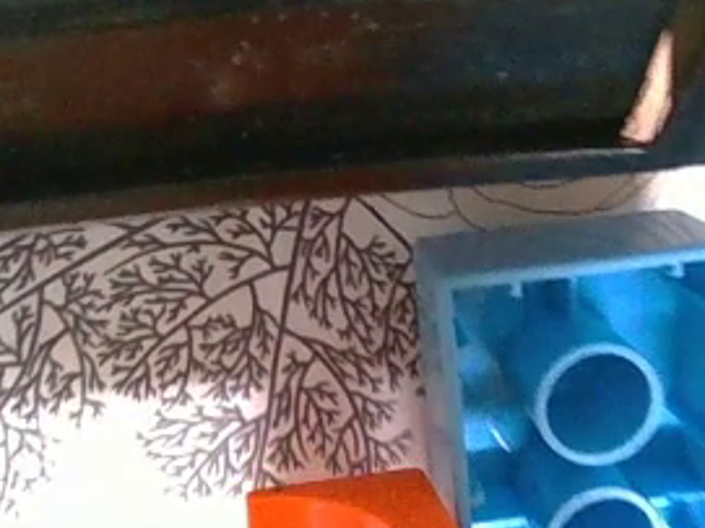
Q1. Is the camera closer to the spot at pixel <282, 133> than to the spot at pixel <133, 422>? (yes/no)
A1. Yes

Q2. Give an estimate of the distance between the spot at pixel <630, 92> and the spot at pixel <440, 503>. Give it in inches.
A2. About 1.9 inches

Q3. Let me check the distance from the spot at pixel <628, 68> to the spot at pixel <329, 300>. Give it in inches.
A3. About 2.1 inches

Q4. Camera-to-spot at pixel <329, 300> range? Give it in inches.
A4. About 4.7 inches

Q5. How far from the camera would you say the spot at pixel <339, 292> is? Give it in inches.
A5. About 4.7 inches

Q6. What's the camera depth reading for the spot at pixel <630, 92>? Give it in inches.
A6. About 3.2 inches

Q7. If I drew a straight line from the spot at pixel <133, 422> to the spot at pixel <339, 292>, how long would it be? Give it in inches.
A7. About 1.2 inches

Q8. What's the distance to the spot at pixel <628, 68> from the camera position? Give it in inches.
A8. About 3.1 inches

